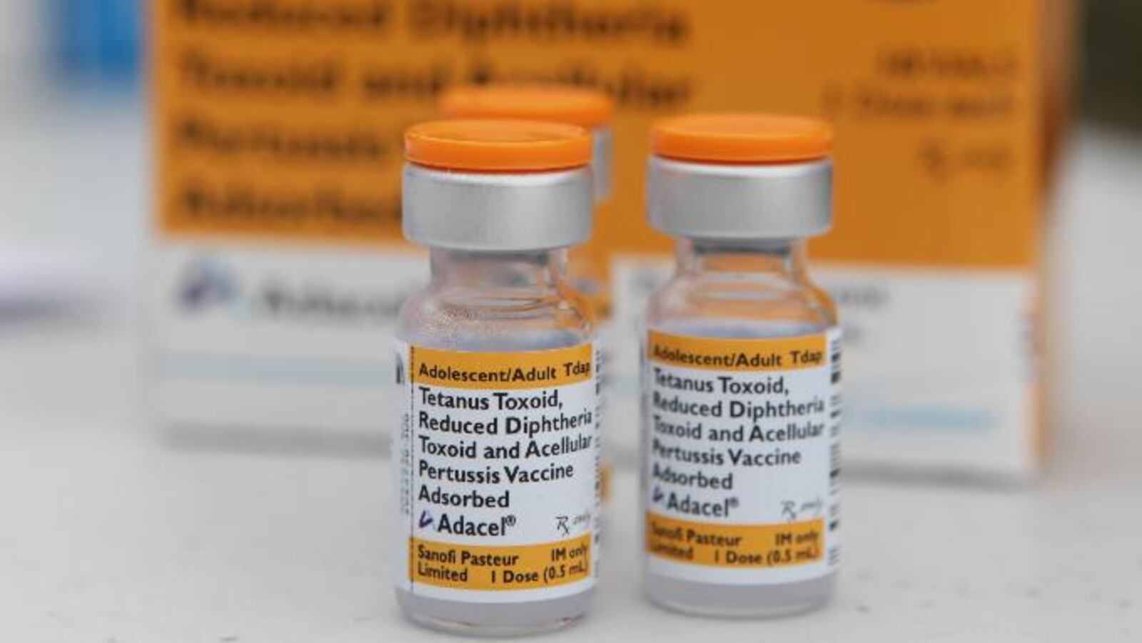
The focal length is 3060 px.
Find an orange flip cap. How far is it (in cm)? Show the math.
Location: (498, 145)
Opposite edges: (405, 143), (589, 148)
Span in the image = √((589 − 405)² + (148 − 143)²) = 184 px
Real span ≈ 1.3 cm
Depth = focal length × real span ÷ span in the image = 3060 × 1.3 ÷ 184 = 21.6 cm
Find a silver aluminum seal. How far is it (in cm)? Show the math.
Location: (496, 209)
Opposite edges: (402, 207), (589, 209)
Span in the image = √((589 − 402)² + (209 − 207)²) = 187 px
Real span ≈ 1.3 cm
Depth = focal length × real span ÷ span in the image = 3060 × 1.3 ÷ 187 = 21.3 cm
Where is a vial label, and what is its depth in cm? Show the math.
Location: (498, 472)
Opposite edges: (496, 602), (498, 353)
Span in the image = √((498 − 496)² + (602 − 353)²) = 249 px
Real span ≈ 1.8 cm
Depth = focal length × real span ÷ span in the image = 3060 × 1.8 ÷ 249 = 22.1 cm
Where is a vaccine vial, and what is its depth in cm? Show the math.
Location: (498, 380)
Opposite edges: (494, 631), (498, 120)
Span in the image = √((498 − 494)² + (631 − 120)²) = 511 px
Real span ≈ 3.7 cm
Depth = focal length × real span ÷ span in the image = 3060 × 3.7 ÷ 511 = 22.2 cm
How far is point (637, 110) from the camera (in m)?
0.27
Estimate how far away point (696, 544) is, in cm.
22.6
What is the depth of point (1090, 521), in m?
0.26
